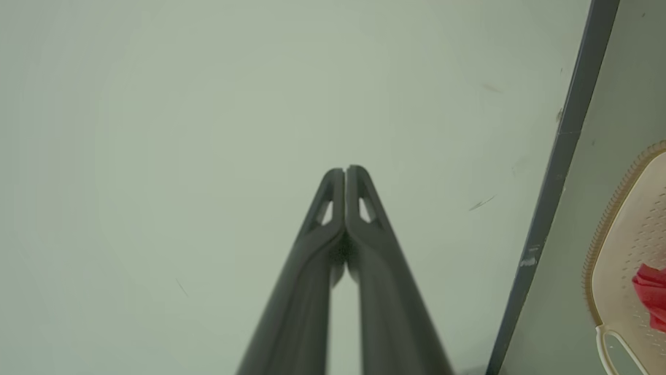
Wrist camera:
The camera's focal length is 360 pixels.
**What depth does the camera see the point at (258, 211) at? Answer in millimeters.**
661 millimeters.

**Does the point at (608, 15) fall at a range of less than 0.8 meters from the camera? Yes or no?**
Yes.

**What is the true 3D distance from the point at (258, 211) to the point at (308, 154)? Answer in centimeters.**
14.9 centimeters.

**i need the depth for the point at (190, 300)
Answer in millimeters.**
747 millimeters.

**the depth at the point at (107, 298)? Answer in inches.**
28.4 inches.

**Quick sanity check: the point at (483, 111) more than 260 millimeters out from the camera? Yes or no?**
Yes.

